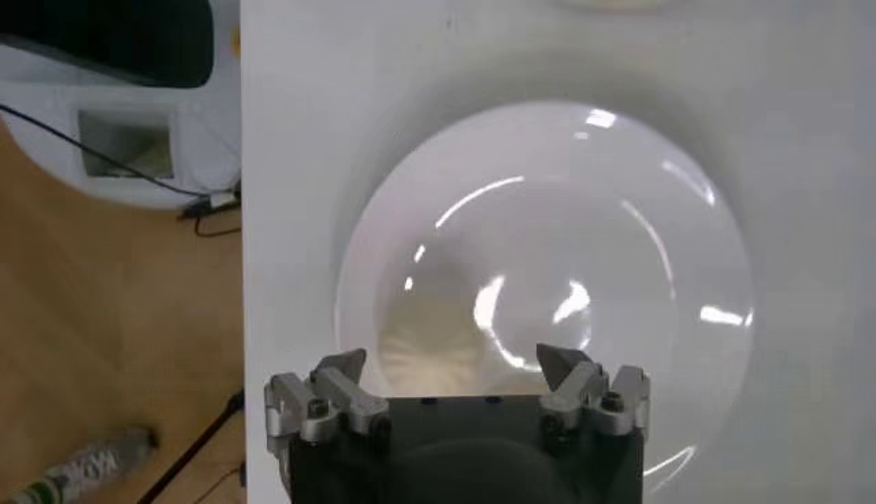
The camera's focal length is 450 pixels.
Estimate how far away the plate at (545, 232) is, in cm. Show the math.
Physical span ≈ 31.1 cm
Opposite edges: (367, 206), (749, 344)
Span in the image = √((749 − 367)² + (344 − 206)²) = 406 px
Distance = focal length × physical span ÷ span in the image = 450 × 31.1 ÷ 406 = 34.5 cm
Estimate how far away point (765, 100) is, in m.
0.356
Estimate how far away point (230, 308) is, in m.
1.095
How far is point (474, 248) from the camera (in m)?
0.353
